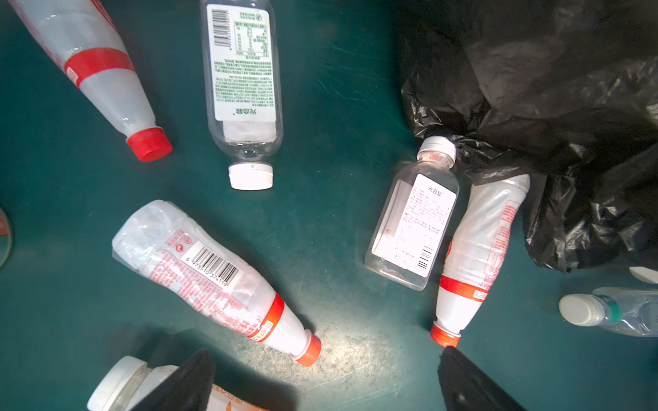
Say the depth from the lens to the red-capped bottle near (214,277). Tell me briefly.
Depth: 19.0 centimetres.
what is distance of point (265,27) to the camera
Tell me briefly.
The camera is 20.5 centimetres from point (265,27).
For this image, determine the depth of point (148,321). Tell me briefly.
That's 22.8 centimetres.
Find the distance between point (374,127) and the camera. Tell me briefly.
Looks like 27.5 centimetres.
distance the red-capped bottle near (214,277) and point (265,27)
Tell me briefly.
About 20.9 centimetres.
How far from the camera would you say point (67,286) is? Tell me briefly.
Roughly 21.4 centimetres from the viewpoint.
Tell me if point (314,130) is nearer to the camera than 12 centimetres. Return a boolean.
False
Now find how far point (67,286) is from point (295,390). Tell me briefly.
About 24.6 centimetres.
